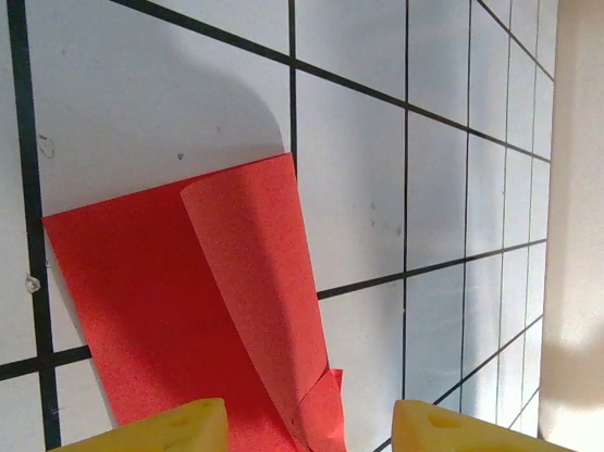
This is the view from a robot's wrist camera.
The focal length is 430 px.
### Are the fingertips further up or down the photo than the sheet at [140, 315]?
In the photo, the fingertips appear further down.

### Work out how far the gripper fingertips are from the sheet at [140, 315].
I'd put it at 2.6 inches.

